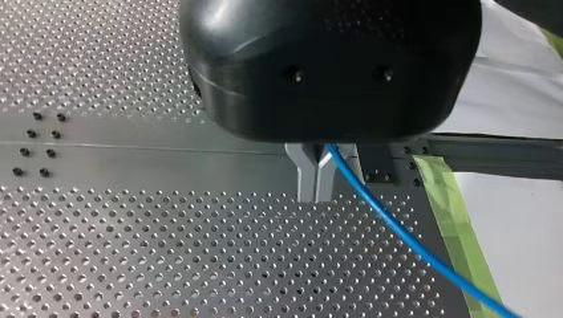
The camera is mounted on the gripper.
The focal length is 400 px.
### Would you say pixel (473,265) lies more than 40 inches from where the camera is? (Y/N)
N

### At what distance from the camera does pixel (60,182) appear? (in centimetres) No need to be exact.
roughly 50 centimetres

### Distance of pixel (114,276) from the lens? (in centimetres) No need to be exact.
roughly 45 centimetres

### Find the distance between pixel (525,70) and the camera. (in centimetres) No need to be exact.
roughly 80 centimetres

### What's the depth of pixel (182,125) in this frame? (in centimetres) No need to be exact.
roughly 58 centimetres

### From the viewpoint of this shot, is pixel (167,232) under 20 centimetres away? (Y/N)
N

